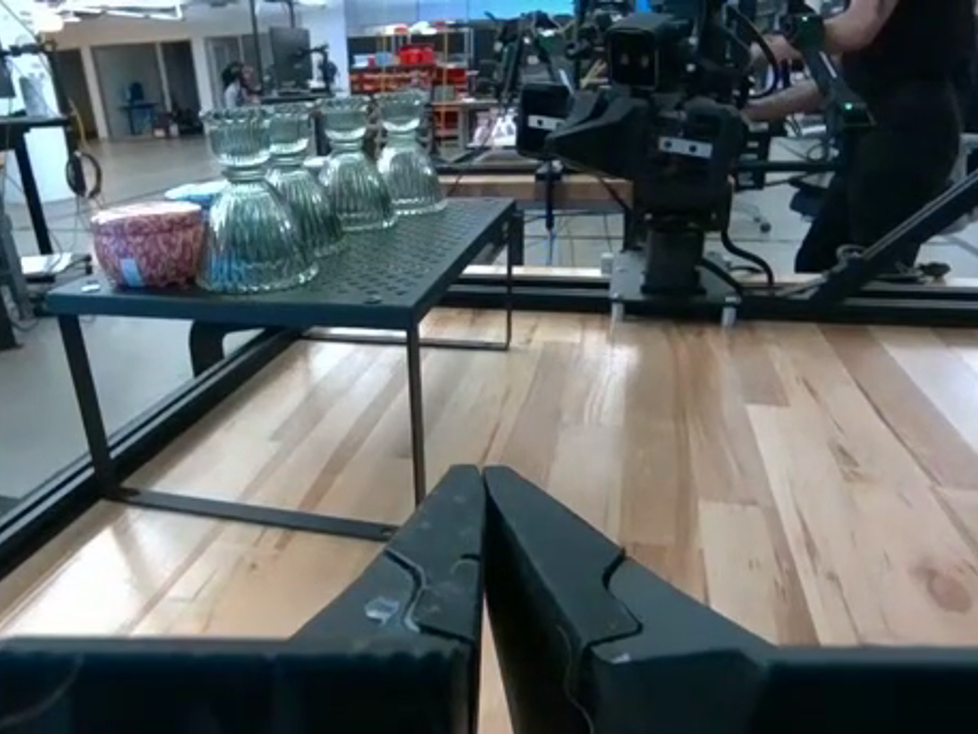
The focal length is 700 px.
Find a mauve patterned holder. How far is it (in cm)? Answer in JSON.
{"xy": [146, 234], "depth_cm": 36.9}
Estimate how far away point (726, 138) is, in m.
0.492
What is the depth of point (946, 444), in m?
0.452
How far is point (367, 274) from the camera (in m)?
0.385
